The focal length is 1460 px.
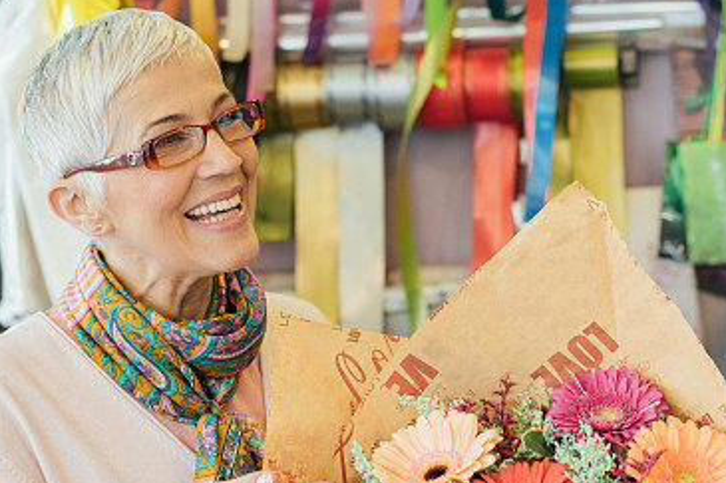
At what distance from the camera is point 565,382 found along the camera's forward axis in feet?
4.52

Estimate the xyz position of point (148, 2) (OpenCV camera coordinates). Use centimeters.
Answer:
(-44, -49, 301)

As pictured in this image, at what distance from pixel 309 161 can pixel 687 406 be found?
1746mm

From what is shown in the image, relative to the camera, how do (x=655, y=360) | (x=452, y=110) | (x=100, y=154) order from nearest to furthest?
(x=655, y=360) → (x=100, y=154) → (x=452, y=110)

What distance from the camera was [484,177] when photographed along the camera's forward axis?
9.60ft

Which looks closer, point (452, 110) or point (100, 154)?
point (100, 154)

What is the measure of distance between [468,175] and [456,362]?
1690mm

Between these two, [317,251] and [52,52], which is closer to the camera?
[52,52]

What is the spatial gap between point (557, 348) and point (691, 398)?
13 centimetres

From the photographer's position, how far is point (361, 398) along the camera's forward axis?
146 centimetres

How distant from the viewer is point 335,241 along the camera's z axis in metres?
3.01

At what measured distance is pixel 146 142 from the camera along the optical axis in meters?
1.67

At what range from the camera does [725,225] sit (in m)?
2.79

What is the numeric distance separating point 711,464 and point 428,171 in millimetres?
1854

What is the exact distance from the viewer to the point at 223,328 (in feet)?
5.58

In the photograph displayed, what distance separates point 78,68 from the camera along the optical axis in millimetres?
1676

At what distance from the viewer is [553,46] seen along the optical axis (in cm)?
282

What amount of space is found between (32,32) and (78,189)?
1.02m

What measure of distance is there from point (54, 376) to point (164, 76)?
0.36 m

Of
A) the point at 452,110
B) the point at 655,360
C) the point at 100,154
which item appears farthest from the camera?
the point at 452,110

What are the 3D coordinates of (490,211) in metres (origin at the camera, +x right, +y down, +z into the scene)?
(0.25, -0.06, 2.91)

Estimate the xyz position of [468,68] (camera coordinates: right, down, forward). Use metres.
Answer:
(0.21, -0.34, 2.85)

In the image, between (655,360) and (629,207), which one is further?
(629,207)
